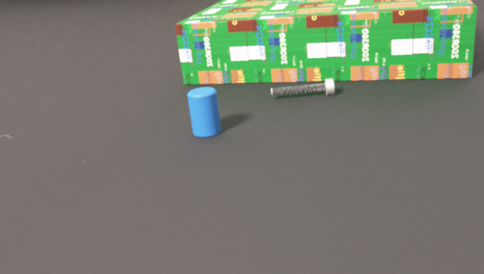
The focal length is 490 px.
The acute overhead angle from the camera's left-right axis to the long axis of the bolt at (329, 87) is 1 degree.
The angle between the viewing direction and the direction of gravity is 68 degrees.
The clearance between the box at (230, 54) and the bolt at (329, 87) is 2.4 cm.
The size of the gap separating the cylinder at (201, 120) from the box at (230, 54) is 9.1 cm.
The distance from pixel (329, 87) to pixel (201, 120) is 9.9 cm.
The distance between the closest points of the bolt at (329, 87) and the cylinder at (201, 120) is 5.5 cm.
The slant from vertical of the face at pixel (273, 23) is 0 degrees.
